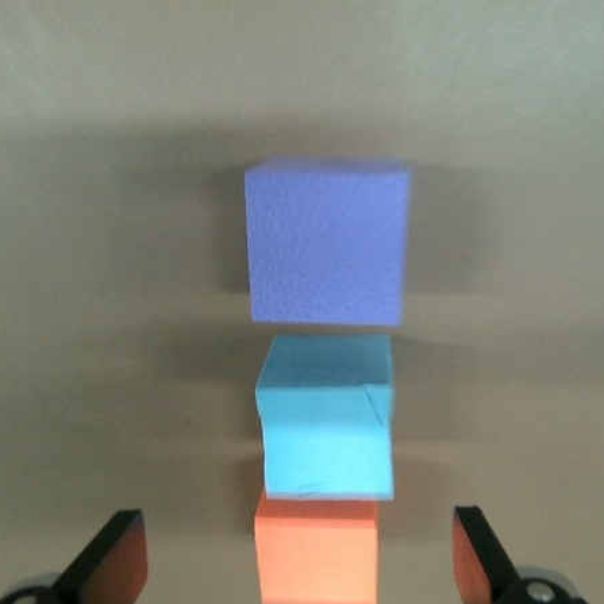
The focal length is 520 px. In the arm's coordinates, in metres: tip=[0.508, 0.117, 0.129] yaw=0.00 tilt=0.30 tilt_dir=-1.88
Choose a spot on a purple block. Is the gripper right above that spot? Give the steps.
Purple block: pixel (327, 241)
Spot straight below the gripper: (321, 404)
Offset right in the image ~ 0.004 m
Offset up in the image ~ 0.071 m
Image right, in the arm's axes = (cos(yaw), sin(yaw)) = (cos(0.00), sin(0.00)) = (1.000, 0.000)
Image up, in the arm's axes = (-sin(yaw), cos(yaw)) = (0.000, 1.000)
Move = offset right * image right + offset up * image up = 0.004 * (1.000, 0.000) + 0.071 * (0.000, 1.000) = (0.004, 0.071) m
Goal = tip + move = (0.508, 0.117) + (0.004, 0.071) = (0.512, 0.188) m
Length of the move = sqrt(0.004**2 + 0.071**2) = 0.071 m
Lined up (within 0.02 m)? 0.071 >= 0.02, so no
